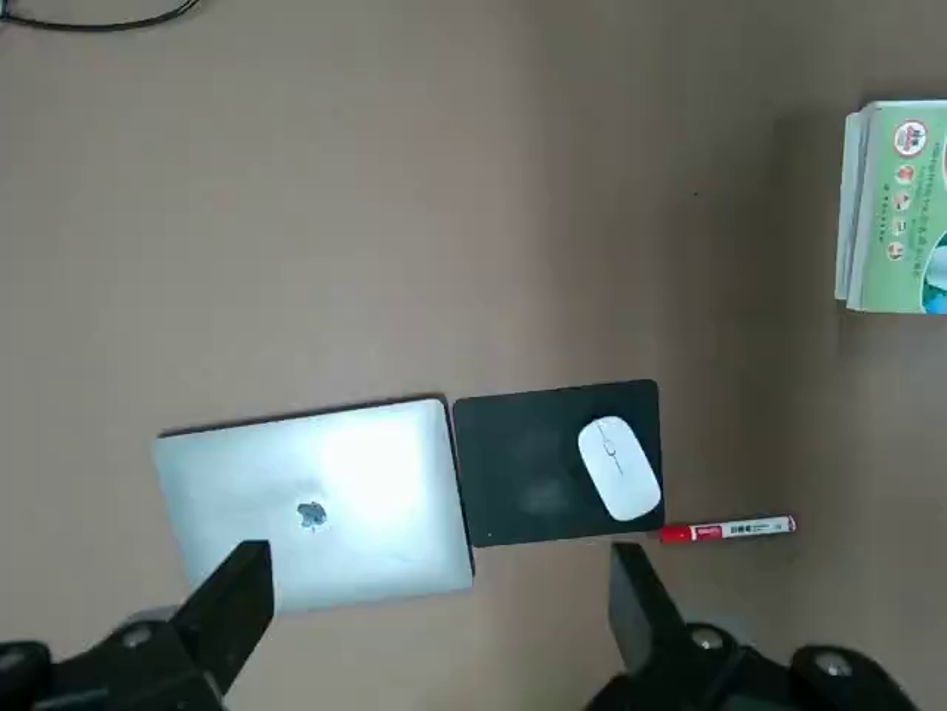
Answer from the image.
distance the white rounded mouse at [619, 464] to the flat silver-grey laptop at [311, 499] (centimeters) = 31.4
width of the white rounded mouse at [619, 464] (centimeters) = 5.9
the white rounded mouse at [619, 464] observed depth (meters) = 0.567
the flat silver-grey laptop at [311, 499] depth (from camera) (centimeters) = 59.0
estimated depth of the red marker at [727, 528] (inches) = 23.4
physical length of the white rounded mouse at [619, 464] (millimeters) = 112
